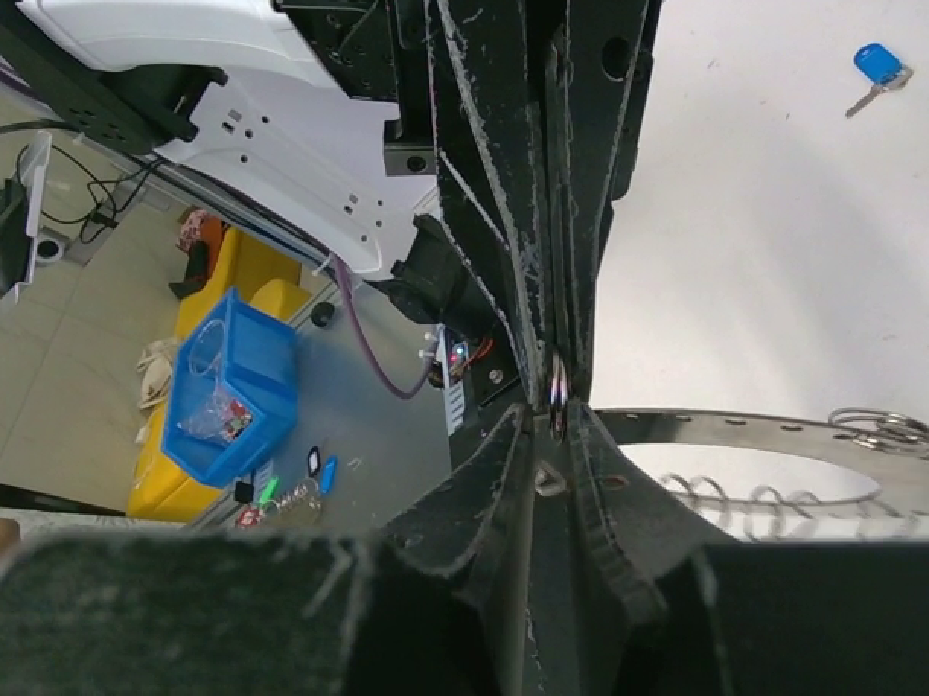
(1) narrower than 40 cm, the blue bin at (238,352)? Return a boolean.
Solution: True
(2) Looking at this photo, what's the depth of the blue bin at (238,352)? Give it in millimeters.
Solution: Depth: 885 mm.
